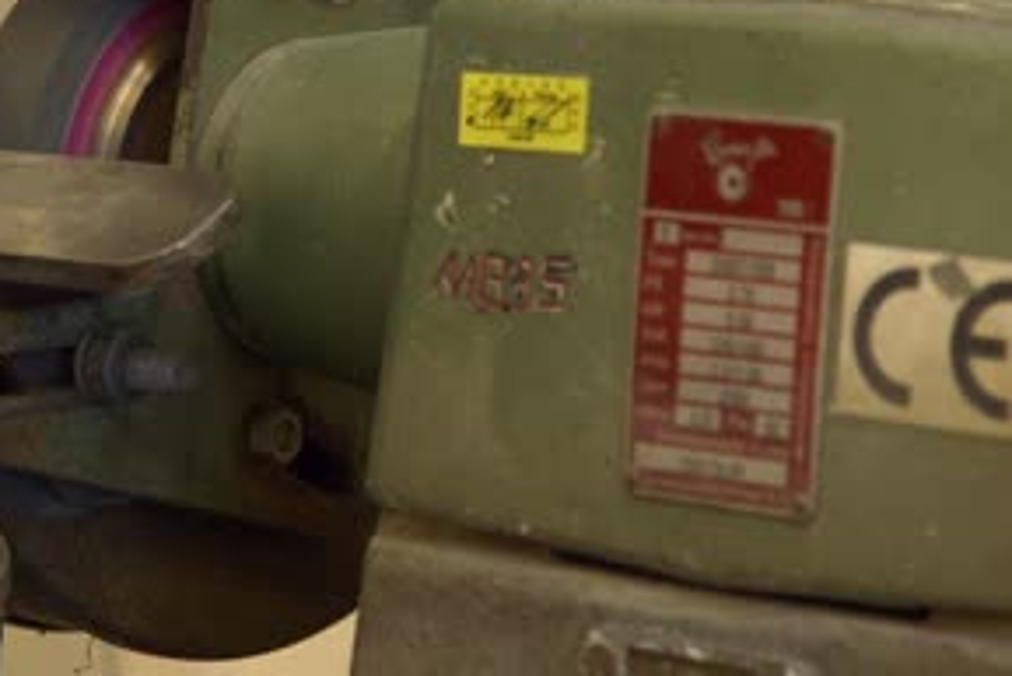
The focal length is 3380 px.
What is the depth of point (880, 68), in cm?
96.4
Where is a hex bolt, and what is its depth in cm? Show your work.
Pixel: (127, 369)
Opposite edges: (75, 362), (197, 376)
Span in the image = √((197 − 75)² + (376 − 362)²) = 123 px
Real span ≈ 4.2 cm
Depth = focal length × real span ÷ span in the image = 3380 × 4.2 ÷ 123 = 115.4 cm
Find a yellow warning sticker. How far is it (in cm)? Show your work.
Pixel: (523, 113)
Opposite edges: (460, 110), (590, 117)
Span in the image = √((590 − 460)² + (117 − 110)²) = 130 px
Real span ≈ 3.9 cm
Depth = focal length × real span ÷ span in the image = 3380 × 3.9 ÷ 130 = 101.4 cm
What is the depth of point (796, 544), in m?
0.969
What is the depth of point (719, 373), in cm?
97.7
